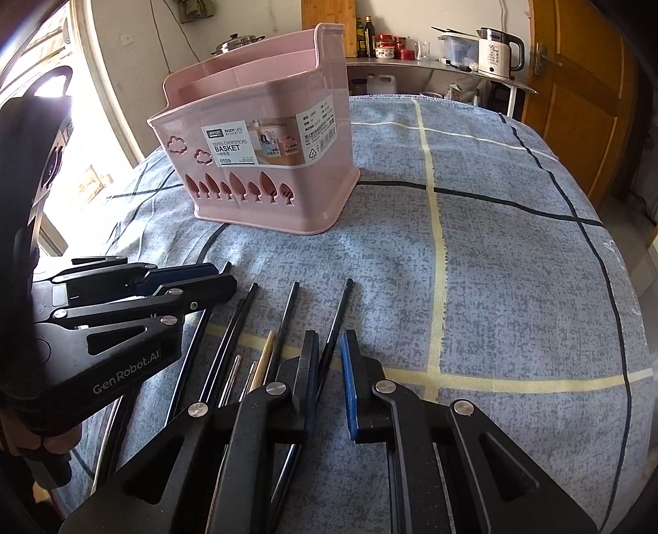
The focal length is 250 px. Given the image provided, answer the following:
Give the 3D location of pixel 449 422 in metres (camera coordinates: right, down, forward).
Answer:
(0.037, 0.045, 0.061)

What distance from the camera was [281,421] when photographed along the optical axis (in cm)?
6.6

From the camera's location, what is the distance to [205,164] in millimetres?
161

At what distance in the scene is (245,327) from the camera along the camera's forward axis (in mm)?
139

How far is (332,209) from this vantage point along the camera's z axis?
18.0 cm

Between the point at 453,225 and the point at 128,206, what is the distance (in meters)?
0.395

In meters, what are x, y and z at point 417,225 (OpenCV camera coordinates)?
(0.063, -0.035, 0.167)

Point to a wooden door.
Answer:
(576, 102)

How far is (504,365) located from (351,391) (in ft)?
0.282

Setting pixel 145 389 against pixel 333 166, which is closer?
pixel 145 389

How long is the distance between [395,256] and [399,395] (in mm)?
96

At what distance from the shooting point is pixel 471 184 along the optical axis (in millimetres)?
190

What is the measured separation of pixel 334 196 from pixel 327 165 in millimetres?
28

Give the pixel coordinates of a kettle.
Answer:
[500,54]

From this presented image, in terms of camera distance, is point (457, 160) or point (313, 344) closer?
point (313, 344)

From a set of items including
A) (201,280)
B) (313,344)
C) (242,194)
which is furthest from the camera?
(242,194)

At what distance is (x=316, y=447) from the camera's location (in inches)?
3.76

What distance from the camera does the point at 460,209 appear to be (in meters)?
0.172

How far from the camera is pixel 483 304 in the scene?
12.3 centimetres

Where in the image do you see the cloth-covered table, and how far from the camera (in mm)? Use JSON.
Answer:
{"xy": [493, 267], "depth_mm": 136}
